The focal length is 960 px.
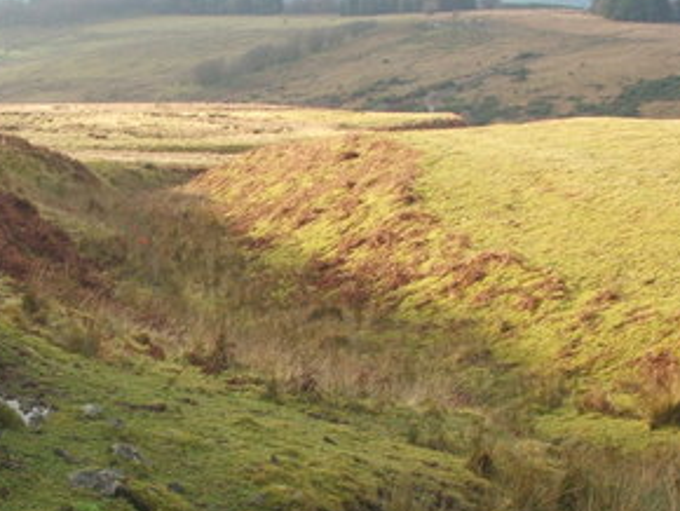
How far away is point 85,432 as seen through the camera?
1053 cm

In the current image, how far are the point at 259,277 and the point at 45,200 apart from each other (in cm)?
942

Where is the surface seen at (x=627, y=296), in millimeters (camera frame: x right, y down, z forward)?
(6251, 940, 21937)

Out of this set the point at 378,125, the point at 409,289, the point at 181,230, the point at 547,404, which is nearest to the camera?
the point at 547,404

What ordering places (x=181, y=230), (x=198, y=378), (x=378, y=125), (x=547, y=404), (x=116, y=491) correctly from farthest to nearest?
(x=378, y=125)
(x=181, y=230)
(x=547, y=404)
(x=198, y=378)
(x=116, y=491)

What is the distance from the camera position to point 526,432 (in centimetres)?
1579

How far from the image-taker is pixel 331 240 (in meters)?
30.8

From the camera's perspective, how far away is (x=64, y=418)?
1079 centimetres

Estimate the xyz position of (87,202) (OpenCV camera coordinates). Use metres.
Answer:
(-9.36, -1.97, 34.97)

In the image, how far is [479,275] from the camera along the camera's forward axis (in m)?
24.9

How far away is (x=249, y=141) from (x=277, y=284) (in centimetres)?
3117

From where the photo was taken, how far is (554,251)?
25.3 m

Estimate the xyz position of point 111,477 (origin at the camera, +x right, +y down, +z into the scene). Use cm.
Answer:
(-228, 222, 929)

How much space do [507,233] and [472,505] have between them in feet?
55.0

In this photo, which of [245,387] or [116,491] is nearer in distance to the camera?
[116,491]

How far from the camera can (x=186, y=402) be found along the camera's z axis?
13024mm

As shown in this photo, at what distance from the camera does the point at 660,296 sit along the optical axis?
21597 mm

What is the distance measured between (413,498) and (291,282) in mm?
17373

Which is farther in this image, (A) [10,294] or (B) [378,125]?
(B) [378,125]

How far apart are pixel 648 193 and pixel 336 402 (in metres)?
15.9

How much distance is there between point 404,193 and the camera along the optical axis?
32266 millimetres

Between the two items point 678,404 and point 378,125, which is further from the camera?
point 378,125

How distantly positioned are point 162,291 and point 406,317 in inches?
247
